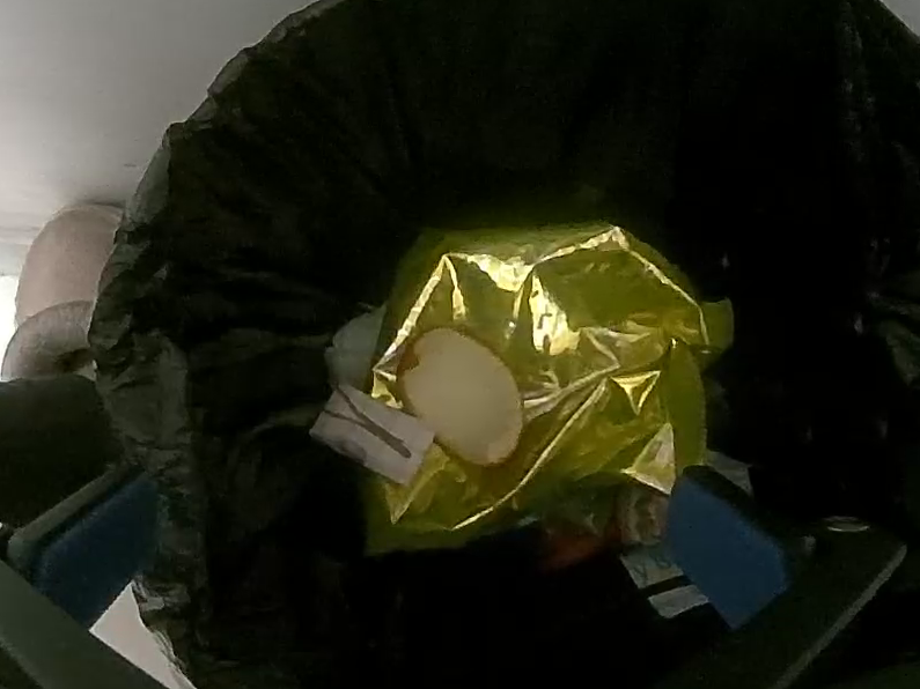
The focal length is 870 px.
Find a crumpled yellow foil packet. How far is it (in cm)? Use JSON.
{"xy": [573, 373], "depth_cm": 31.5}
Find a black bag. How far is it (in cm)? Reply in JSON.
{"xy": [598, 95], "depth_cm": 27.8}
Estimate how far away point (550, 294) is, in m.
0.322
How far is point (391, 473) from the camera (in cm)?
30.8
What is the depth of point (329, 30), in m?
0.219
